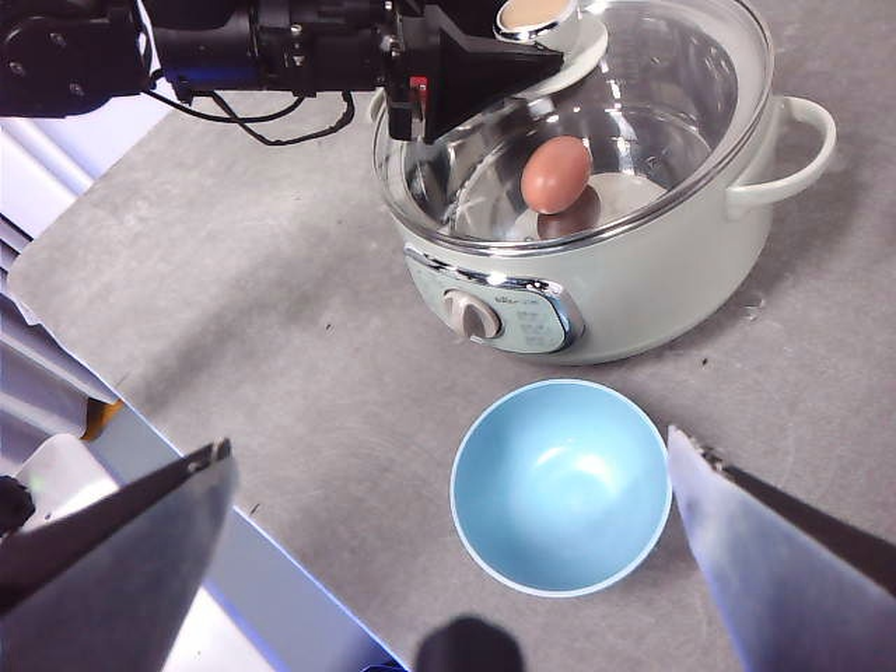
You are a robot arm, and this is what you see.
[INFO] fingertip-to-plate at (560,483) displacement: Right: 6.2 cm, down: 15.2 cm, forward: 21.0 cm
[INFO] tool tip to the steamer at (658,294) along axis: 22.3 cm
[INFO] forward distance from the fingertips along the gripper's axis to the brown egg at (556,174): 31.5 cm
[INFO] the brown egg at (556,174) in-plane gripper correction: Right: 6.6 cm, up: 1.9 cm
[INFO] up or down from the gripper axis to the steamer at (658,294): Down
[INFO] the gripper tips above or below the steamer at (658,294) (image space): Below
